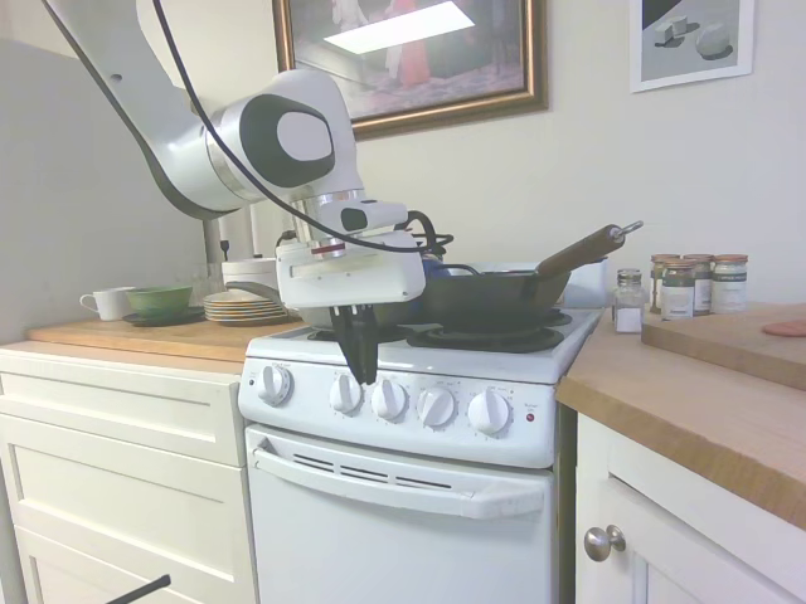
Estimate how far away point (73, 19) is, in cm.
40.8
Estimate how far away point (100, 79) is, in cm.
45.3
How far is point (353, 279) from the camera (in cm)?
55.4
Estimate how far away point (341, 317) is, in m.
0.588
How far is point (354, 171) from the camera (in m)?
0.549
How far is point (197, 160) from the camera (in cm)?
46.7
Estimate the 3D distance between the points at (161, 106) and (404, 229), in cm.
26.6
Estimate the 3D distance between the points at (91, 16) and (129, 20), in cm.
4.1
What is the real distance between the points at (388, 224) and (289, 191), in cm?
10.4
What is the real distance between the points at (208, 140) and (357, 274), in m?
0.196
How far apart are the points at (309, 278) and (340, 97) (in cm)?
20.4
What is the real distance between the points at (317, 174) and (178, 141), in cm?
13.7
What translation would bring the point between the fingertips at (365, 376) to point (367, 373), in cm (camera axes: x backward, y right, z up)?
1.3, 0.2, 0.6
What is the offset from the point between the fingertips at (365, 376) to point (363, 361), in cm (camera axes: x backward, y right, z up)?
1.9, -0.2, 2.1
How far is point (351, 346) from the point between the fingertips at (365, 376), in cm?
4.3
